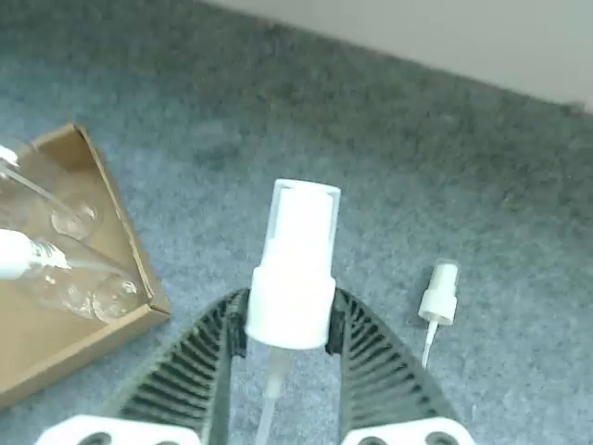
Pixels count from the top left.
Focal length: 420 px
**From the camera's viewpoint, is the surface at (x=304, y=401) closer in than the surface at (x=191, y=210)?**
Yes

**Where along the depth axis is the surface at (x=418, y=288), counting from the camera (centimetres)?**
29.7 centimetres

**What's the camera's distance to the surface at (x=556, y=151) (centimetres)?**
32.3 centimetres

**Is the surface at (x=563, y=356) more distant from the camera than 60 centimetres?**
No

